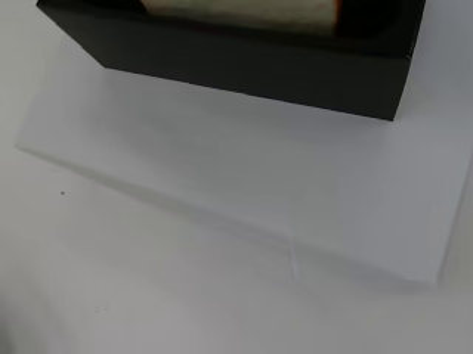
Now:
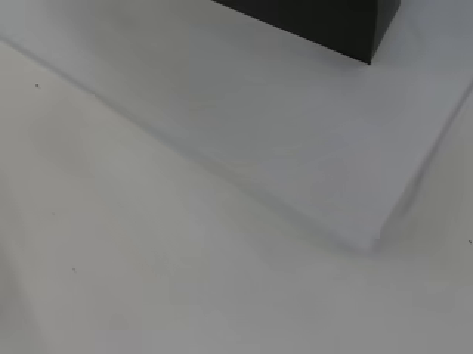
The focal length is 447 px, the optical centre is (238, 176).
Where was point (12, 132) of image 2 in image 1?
[41, 241]
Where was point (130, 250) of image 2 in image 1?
[180, 336]
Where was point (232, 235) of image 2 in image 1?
[279, 302]
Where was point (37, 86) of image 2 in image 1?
[63, 193]
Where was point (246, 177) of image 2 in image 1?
[281, 243]
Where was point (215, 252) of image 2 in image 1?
[265, 323]
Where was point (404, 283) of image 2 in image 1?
[454, 317]
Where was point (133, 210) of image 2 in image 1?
[176, 295]
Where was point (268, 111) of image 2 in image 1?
[291, 178]
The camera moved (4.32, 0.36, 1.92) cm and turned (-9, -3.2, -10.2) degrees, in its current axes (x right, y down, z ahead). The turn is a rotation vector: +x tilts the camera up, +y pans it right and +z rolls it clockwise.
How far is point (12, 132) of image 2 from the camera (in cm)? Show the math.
In image 1: (41, 241)
Lens distortion: small
Corrected for the turn = (41, 241) rotated by (9, 3.2, 10.2) degrees = (69, 137)
Disparity in x = 69 - 12 = 57 px
Pixels from centre = 69 - 238 = -169 px
Depth = (focal length * move right - pixels from centre * move ahead) / disparity = (447 * 4.32 - (-169) * 1.92) / 57 = (1931.04 - (-324.48)) / 57 = 2255.52 / 57 = 39.6 cm
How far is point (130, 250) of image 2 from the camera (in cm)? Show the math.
In image 1: (180, 336)
Lens distortion: small
Corrected for the turn = (180, 336) rotated by (9, 3.2, 10.2) degrees = (187, 250)
Disparity in x = 187 - 130 = 57 px
Pixels from centre = 187 - 238 = -51 px
Depth = (focal length * move right - pixels from centre * move ahead) / disparity = (447 * 4.32 - (-51) * 1.92) / 57 = (1931.04 - (-97.92)) / 57 = 2028.96 / 57 = 35.6 cm
